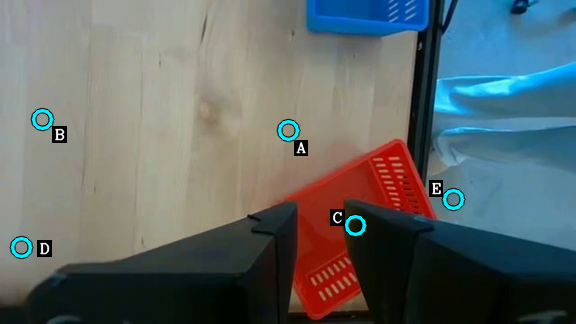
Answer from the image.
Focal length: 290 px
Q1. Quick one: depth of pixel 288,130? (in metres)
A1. Roughly 0.313 metres.

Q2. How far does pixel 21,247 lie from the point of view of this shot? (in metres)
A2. Roughly 0.251 metres.

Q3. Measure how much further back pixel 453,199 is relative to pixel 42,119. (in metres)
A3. Roughly 1.000 metres.

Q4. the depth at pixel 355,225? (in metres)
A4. Roughly 0.092 metres.

